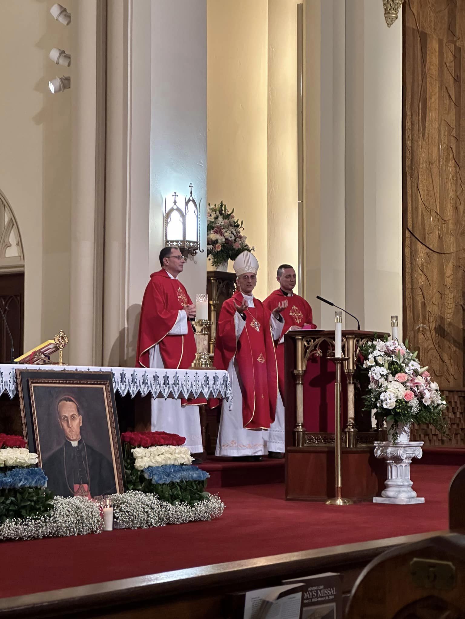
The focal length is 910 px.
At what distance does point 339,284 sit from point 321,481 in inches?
191

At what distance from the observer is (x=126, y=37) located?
334 inches

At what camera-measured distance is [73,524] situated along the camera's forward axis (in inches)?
192

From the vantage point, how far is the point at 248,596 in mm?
2943

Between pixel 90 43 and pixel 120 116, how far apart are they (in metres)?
0.78

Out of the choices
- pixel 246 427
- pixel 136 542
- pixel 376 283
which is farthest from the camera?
pixel 376 283

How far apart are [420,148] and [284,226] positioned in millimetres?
2007

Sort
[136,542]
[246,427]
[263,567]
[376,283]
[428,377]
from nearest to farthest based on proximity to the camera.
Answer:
[263,567] → [136,542] → [428,377] → [246,427] → [376,283]

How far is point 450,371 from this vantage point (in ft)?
37.9

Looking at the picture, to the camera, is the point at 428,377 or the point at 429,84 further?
the point at 429,84

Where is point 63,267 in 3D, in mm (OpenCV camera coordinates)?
(-1630, -409, 8781)

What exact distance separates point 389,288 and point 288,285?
222 cm

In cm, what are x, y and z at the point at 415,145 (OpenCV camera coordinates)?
(233, -210, 1164)

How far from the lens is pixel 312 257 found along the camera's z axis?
10.8m

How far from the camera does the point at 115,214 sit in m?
8.34

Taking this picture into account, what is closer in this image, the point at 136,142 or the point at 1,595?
the point at 1,595

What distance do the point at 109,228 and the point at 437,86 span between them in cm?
564

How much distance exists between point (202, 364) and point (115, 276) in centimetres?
162

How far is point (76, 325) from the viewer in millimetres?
8250

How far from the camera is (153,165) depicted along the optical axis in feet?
28.0

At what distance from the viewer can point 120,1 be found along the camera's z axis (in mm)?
8492

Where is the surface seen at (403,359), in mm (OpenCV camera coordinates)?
(1193, 351, 6359)

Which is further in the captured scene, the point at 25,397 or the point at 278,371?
the point at 278,371
